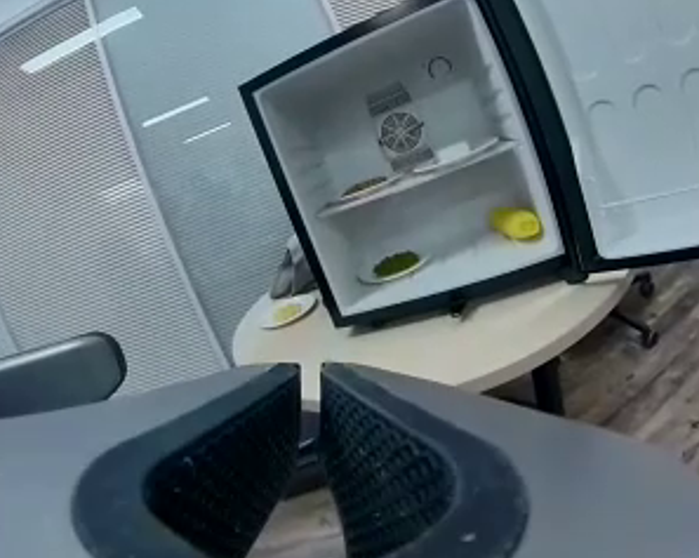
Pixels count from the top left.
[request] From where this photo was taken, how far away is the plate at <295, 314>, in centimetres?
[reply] 84.1
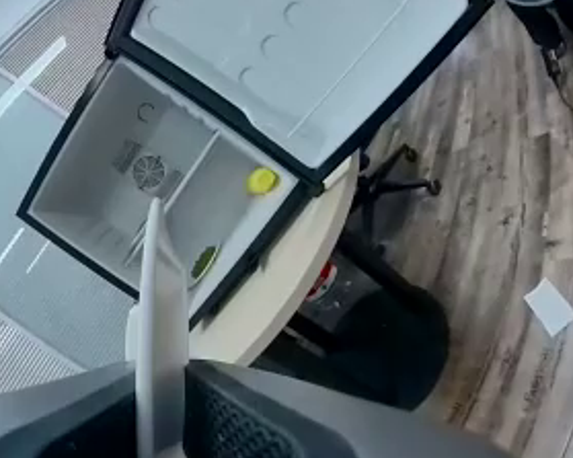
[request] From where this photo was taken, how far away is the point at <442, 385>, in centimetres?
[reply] 94.7
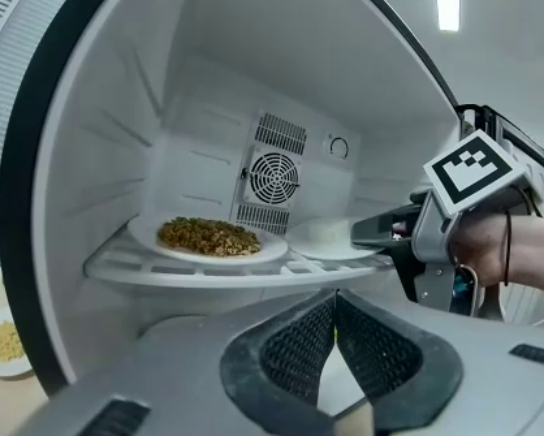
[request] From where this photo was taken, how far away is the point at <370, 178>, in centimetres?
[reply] 33.5
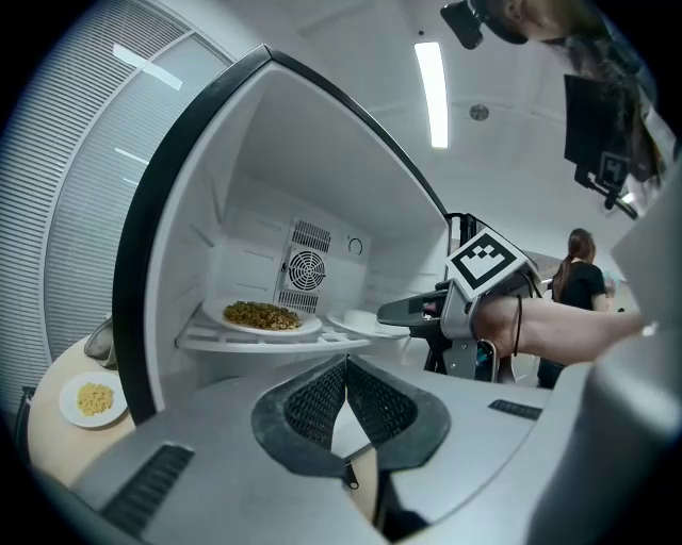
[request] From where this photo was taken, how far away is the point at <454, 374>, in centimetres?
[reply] 12.6
